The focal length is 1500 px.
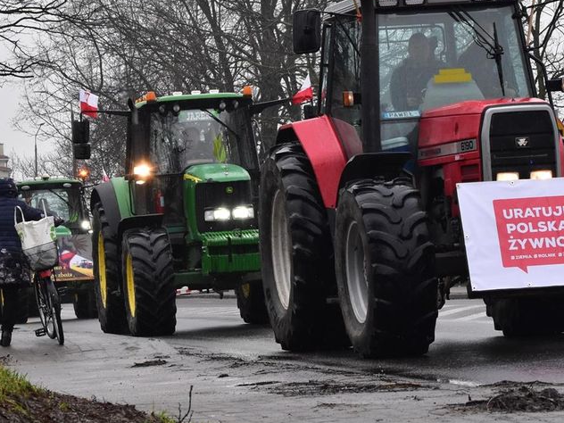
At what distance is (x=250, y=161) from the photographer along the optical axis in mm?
20126

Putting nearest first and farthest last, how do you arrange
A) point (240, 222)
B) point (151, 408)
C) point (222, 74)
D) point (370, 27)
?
point (151, 408) < point (370, 27) < point (240, 222) < point (222, 74)

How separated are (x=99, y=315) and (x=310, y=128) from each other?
26.4ft

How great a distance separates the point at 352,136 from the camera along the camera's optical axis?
13030 millimetres

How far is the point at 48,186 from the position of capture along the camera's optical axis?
3012 cm

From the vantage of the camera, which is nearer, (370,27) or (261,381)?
(261,381)

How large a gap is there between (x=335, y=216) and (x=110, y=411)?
4728 millimetres

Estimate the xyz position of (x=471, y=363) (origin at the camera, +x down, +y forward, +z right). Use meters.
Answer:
(1.13, 11.27, 1.41)

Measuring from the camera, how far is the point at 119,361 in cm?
1385

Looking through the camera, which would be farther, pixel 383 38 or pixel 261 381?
pixel 383 38

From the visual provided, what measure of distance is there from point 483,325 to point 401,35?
17.6ft

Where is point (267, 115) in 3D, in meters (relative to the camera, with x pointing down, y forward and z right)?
(-2.81, 44.06, -0.43)

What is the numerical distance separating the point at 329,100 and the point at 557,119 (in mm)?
2471

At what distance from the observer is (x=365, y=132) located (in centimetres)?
1256

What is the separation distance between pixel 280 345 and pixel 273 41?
97.1 feet

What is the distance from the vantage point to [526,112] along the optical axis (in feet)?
38.3

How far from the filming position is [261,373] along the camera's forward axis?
1147 cm

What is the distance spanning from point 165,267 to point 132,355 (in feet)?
11.6

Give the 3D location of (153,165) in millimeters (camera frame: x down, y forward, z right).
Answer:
(-606, 19795, -1700)

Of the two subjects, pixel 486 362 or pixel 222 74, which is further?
pixel 222 74

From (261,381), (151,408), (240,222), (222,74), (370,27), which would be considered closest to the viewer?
(151,408)

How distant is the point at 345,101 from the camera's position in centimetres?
1276

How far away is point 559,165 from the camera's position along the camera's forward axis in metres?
11.8
